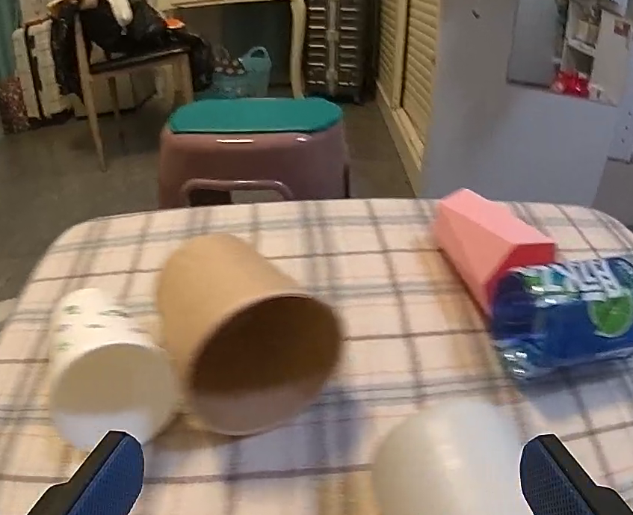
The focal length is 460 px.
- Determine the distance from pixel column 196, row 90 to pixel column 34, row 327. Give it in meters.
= 1.600
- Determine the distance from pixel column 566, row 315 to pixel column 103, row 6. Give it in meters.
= 1.804
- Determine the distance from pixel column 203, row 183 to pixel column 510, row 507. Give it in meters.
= 0.701
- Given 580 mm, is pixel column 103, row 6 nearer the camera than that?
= no
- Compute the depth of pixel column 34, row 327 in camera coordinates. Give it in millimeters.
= 304
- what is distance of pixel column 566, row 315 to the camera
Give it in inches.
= 8.9
